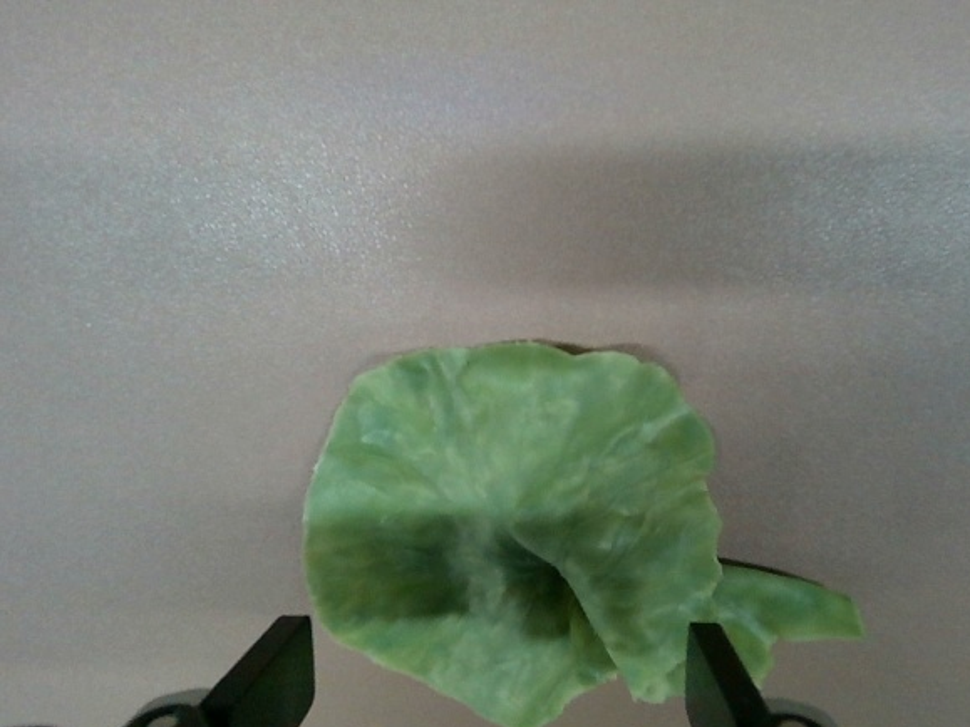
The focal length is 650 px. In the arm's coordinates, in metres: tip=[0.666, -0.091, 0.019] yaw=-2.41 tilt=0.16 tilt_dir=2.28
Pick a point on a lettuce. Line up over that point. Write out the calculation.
Lettuce: at (511, 530)
Spot straight below the gripper: (504, 614)
Offset right in the image: about 0.003 m
Offset up in the image: about 0.028 m
Image right, in the arm's axes = (cos(yaw), sin(yaw)) = (cos(-2.41), sin(-2.41)) = (-0.744, -0.668)
Image up, in the arm's axes = (-sin(yaw), cos(yaw)) = (0.668, -0.744)
Move = offset right * image right + offset up * image up = 0.003 * (-0.744, -0.668) + 0.028 * (0.668, -0.744) = (0.016, -0.023) m
Target = tip + move = (0.666, -0.091) + (0.016, -0.023) = (0.682, -0.114) m
Distance to move = sqrt(0.016^2 + (-0.023)^2) = 0.028 m
Lined up to begin with (within 0.02 m)? 0.028 >= 0.02, so no
